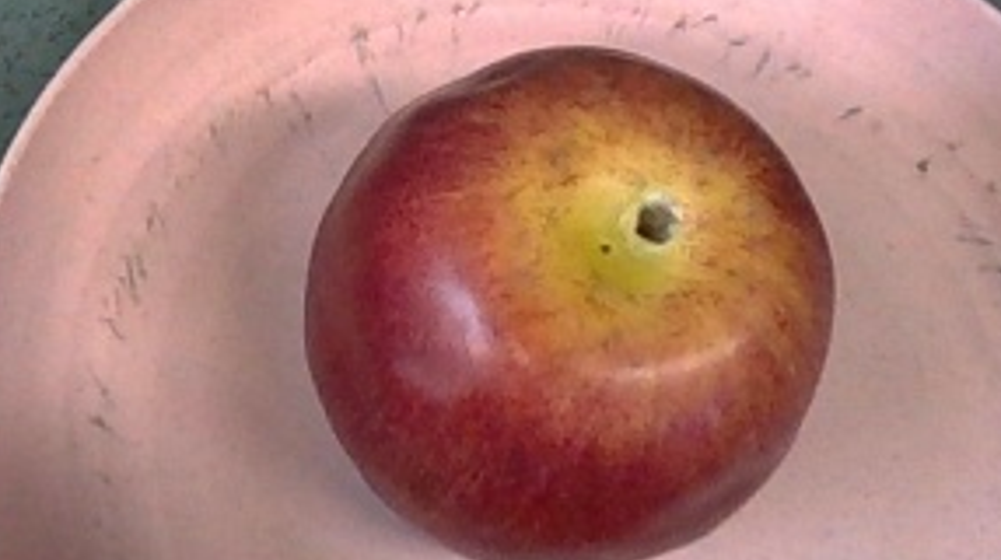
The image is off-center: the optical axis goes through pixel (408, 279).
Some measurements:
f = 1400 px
What is the position of the apple expressed in the camera frame? Axes: x right, y down, z forward. Answer in cm. (2.1, -0.3, 18.5)
